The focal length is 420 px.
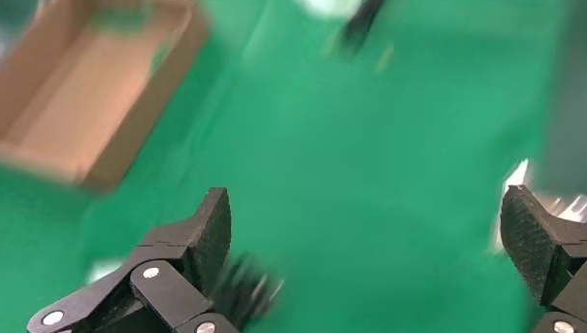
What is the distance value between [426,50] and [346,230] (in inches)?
8.51

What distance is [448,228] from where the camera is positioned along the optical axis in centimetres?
36.6

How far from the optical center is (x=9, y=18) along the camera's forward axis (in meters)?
0.575

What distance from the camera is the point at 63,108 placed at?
501mm

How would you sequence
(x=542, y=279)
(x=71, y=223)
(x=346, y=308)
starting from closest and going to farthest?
(x=542, y=279) < (x=346, y=308) < (x=71, y=223)

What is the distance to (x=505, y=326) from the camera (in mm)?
324

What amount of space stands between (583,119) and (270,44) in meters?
0.338

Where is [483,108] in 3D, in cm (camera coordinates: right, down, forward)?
(19.1, -5.9, 40.7)

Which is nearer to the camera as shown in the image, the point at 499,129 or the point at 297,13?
the point at 499,129

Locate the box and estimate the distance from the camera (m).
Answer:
[74,104], 0.501 m

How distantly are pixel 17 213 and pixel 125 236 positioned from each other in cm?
12.4

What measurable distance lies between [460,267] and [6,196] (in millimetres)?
457

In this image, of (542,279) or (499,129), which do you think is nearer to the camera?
(542,279)

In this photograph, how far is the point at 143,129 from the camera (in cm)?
46.2

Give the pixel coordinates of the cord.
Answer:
(244, 288)

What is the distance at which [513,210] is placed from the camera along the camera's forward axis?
13.9 centimetres

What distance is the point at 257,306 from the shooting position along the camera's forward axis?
0.369 m

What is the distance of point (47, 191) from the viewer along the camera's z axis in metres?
0.461

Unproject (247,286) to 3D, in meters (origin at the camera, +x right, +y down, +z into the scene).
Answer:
(-0.039, 0.107, 0.378)
